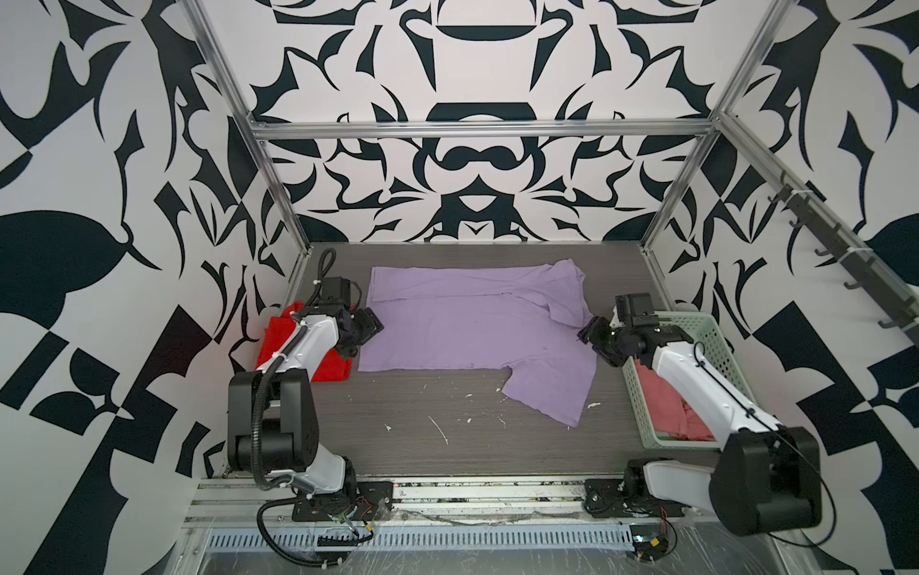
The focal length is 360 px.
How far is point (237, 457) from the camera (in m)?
0.44
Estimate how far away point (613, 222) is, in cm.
121.8
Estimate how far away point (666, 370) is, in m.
0.57
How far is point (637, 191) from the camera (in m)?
1.13
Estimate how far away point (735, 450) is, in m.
0.42
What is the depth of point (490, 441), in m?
0.83
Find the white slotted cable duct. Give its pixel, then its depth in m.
(571, 534), 0.717 m
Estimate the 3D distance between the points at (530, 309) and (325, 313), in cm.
60.7
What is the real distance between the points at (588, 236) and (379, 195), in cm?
72.3
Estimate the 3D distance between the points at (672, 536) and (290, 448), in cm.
72.4
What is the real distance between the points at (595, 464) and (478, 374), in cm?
33.0
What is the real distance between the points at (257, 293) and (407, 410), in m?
0.54
